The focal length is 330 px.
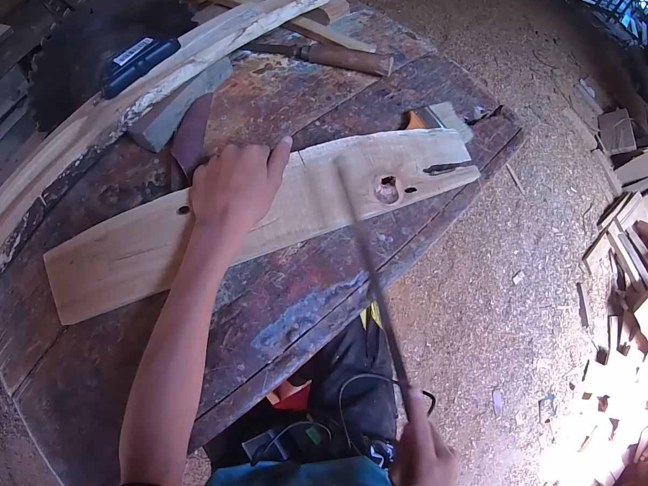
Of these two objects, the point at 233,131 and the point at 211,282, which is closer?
the point at 211,282

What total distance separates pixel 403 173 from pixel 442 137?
7.7 centimetres

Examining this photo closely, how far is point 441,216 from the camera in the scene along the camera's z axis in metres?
0.356

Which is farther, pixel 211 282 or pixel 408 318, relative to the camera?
pixel 408 318

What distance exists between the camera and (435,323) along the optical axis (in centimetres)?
104.5

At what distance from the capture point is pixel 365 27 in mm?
463

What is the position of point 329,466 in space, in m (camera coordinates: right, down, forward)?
(0.010, 0.268, 0.333)

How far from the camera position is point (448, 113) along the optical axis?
1.289 ft

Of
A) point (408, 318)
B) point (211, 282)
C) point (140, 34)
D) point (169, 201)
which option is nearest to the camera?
point (211, 282)

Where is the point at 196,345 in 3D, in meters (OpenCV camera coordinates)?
(-0.098, 0.079, 0.234)

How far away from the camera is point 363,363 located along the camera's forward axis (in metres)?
0.478

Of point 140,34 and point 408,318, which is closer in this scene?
point 140,34

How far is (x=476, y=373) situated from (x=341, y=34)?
1077mm

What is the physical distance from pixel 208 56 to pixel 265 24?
3.46 inches

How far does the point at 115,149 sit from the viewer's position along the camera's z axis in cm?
34.9

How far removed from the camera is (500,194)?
1.213 metres

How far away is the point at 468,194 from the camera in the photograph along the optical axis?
0.369 meters

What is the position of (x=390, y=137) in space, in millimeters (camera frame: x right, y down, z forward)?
(74, -116, 349)

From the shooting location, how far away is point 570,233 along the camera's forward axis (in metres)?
1.232

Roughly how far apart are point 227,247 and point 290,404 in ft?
1.241

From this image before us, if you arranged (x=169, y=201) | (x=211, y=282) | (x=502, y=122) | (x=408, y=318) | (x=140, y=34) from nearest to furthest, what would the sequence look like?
(x=211, y=282) < (x=169, y=201) < (x=140, y=34) < (x=502, y=122) < (x=408, y=318)

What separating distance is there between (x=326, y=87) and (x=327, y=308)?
11.07 inches

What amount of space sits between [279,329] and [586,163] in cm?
192.9
